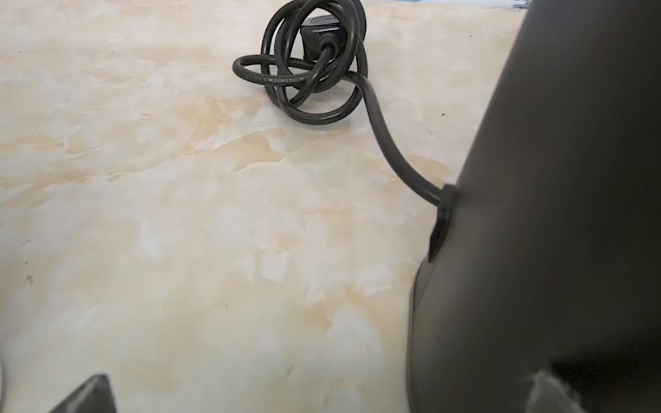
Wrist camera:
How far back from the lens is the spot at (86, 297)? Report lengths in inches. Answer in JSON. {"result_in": 7.8}
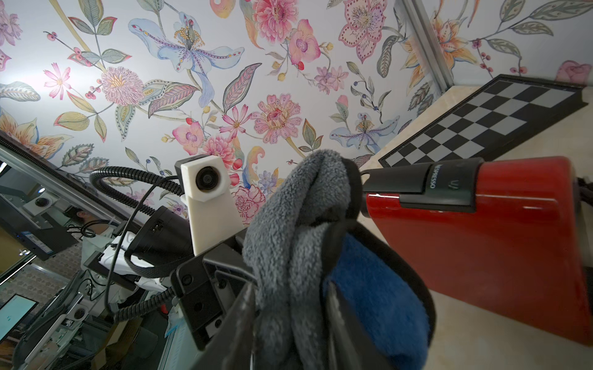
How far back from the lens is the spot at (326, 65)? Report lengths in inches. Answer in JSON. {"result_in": 23.5}
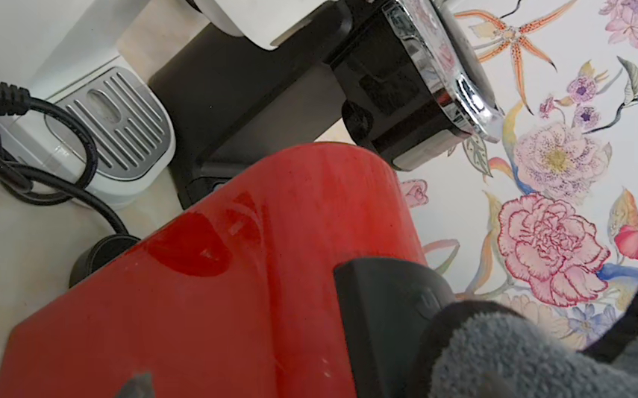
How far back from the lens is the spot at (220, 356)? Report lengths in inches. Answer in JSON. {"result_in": 6.2}
